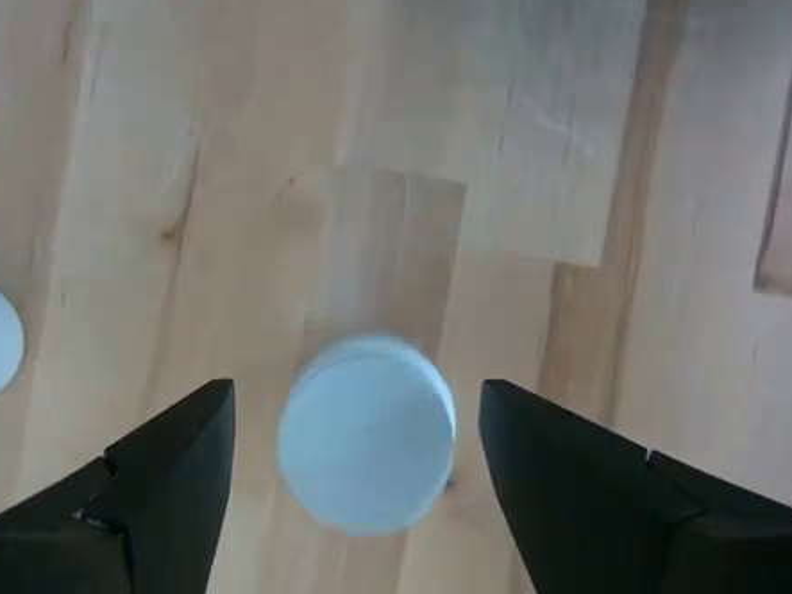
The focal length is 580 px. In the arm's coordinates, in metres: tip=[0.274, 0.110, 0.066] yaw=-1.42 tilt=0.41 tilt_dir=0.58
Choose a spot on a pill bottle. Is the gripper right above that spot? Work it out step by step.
Pill bottle: at (369, 433)
Going straight down, the gripper lands at: (375, 403)
Gap right in the picture ≈ -0.002 m
Gap up in the picture ≈ -0.007 m
Picture right, in the arm's axes = (cos(yaw), sin(yaw)) = (cos(-1.42), sin(-1.42)) = (0.150, -0.989)
Picture up, in the arm's axes = (-sin(yaw), cos(yaw)) = (0.989, 0.150)
Move = gap right × picture right + gap up × picture up = -0.002 × (0.150, -0.989) + (-0.007) × (0.989, 0.150) = (-0.007, 0.001) m
New position = tip + move = (0.274, 0.110) + (-0.007, 0.001) = (0.267, 0.111) m
Distance to move = √((-0.007)² + 0.001²) = 0.007 m
Lined up (within 0.02 m)? 0.007 < 0.02, so yes
